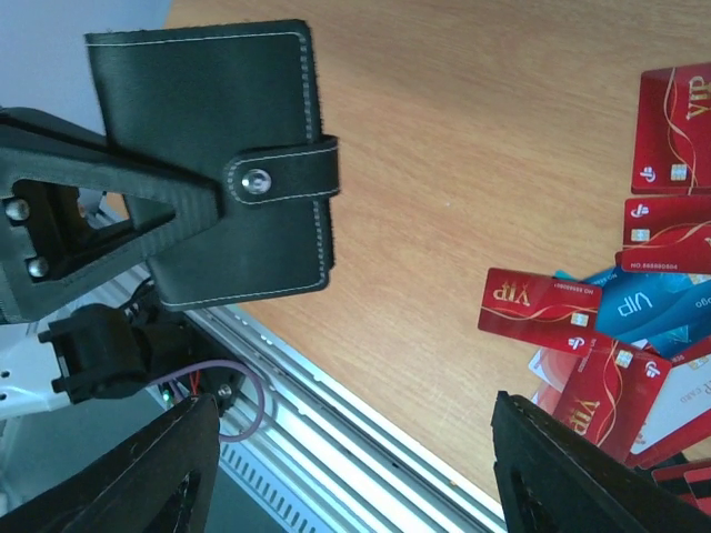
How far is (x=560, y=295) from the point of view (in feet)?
1.10

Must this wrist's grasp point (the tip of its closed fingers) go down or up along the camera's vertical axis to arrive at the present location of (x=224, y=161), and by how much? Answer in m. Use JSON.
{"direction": "up", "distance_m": 0.072}

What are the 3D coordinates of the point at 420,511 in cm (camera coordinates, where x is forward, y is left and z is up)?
(38.6, -6.1, -22.1)

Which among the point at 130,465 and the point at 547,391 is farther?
the point at 547,391

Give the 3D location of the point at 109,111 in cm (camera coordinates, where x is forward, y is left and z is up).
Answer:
(14.7, 8.2, 5.1)

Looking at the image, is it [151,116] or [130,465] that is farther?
[151,116]

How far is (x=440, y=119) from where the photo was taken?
38.7 cm

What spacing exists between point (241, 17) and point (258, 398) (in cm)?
43.2

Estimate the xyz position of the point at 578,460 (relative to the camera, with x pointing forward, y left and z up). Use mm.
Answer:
(65, -34, -30)

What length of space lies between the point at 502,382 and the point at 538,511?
29.7 centimetres

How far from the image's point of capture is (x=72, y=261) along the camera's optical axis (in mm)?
162

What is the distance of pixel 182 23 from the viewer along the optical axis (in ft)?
1.80

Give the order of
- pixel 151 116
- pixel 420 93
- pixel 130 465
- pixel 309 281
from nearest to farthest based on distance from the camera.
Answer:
pixel 130 465
pixel 151 116
pixel 309 281
pixel 420 93

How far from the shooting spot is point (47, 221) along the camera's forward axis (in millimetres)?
152

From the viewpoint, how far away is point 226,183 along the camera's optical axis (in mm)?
164

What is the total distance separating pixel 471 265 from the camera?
0.37m

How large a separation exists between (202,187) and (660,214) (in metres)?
0.31

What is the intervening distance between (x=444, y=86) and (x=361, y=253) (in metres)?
0.17

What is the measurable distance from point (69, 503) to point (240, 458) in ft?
1.55

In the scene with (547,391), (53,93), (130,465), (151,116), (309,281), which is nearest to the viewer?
(130,465)

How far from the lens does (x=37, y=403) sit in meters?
0.37

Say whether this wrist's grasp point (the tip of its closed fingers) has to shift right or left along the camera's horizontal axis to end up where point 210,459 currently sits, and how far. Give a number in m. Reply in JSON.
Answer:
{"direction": "left", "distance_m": 0.033}

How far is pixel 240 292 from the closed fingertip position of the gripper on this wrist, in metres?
0.10

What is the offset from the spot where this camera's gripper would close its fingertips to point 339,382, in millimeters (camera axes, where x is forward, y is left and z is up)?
(335, 13, -84)

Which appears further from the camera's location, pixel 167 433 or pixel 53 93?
pixel 53 93

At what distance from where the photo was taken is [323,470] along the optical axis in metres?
0.43

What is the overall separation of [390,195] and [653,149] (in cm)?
20.7
